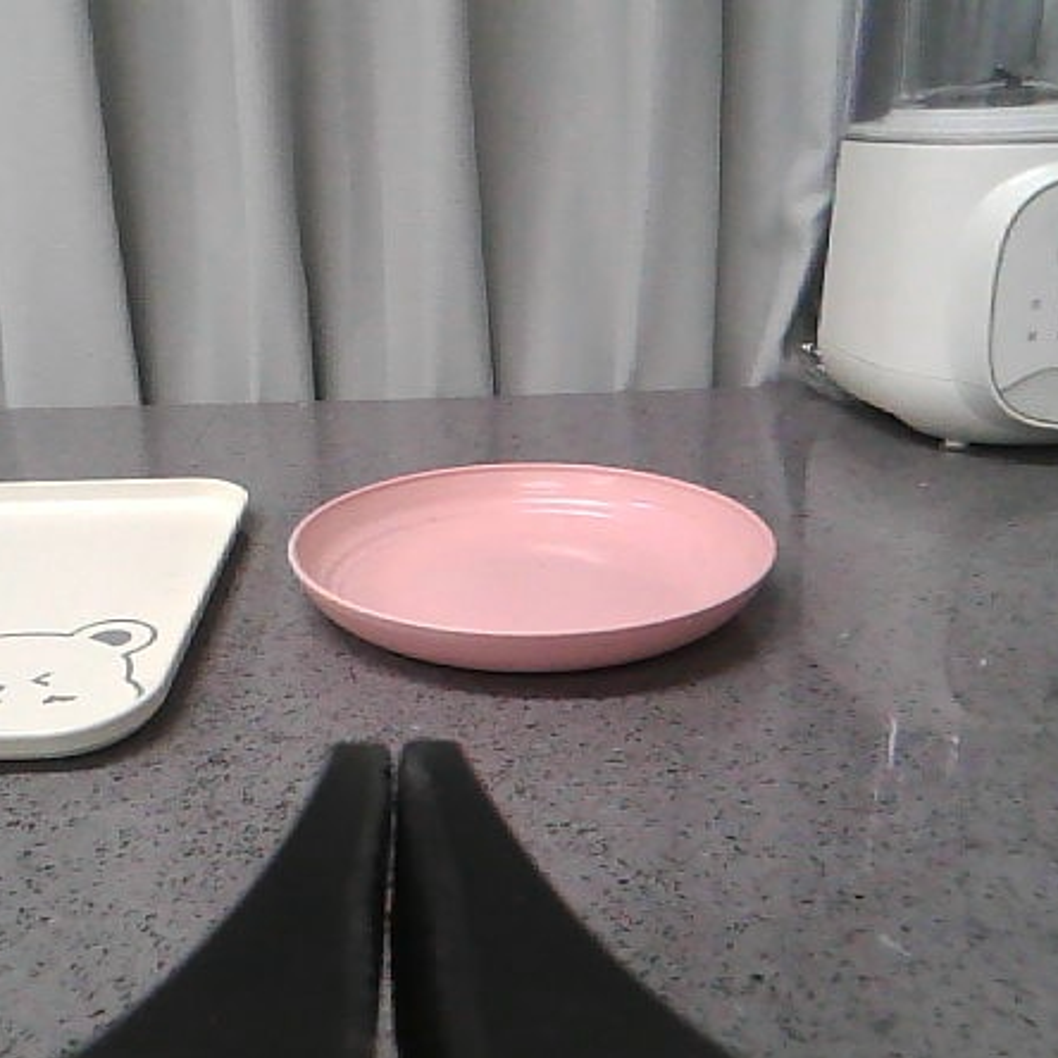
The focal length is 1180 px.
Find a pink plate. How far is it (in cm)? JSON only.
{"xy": [480, 565], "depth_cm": 51.7}
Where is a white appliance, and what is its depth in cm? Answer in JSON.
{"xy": [994, 256], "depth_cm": 59.8}
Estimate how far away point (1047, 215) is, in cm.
58.8
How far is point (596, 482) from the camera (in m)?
0.565
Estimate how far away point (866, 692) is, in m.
0.412
